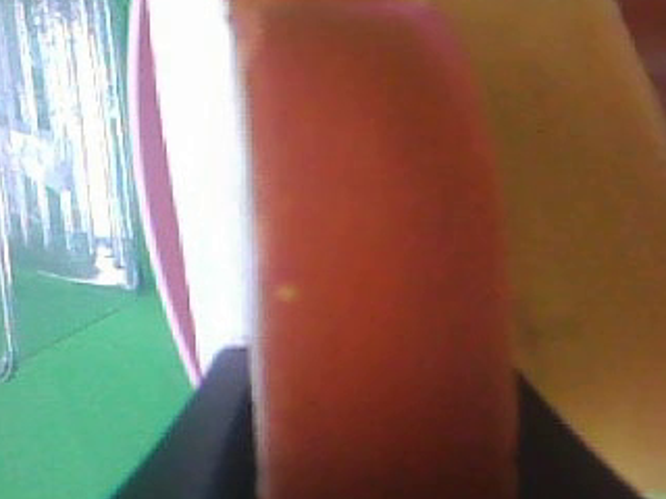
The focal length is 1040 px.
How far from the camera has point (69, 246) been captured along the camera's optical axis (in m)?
0.306

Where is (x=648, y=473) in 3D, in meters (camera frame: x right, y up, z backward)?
(0.038, -0.027, -0.131)

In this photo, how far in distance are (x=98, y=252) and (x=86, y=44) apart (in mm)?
59

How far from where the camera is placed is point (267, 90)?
0.223ft

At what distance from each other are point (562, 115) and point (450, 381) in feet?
0.230

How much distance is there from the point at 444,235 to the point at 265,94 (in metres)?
0.015

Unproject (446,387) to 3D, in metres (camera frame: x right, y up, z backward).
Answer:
(0.008, -0.009, -0.071)

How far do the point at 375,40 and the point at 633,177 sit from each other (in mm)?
70

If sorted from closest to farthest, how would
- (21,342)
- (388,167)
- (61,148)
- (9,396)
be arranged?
(388,167), (21,342), (61,148), (9,396)

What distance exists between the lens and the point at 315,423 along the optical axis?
0.233ft

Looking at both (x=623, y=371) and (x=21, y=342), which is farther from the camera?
(x=21, y=342)

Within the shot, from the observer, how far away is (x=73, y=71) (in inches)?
11.26

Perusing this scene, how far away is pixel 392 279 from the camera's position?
69 mm

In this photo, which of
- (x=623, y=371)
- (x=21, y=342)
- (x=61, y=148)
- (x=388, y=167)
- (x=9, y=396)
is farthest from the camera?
(x=9, y=396)

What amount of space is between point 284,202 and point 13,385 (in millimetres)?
307

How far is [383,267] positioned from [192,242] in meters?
0.149

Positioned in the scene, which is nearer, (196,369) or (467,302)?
(467,302)

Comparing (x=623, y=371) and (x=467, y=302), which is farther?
(x=623, y=371)

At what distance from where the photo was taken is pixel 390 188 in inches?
2.68

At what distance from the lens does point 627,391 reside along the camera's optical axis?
0.423 ft

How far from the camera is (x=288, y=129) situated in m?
0.068

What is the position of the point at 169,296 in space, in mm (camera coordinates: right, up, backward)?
(-36, -10, -229)

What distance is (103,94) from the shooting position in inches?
11.06
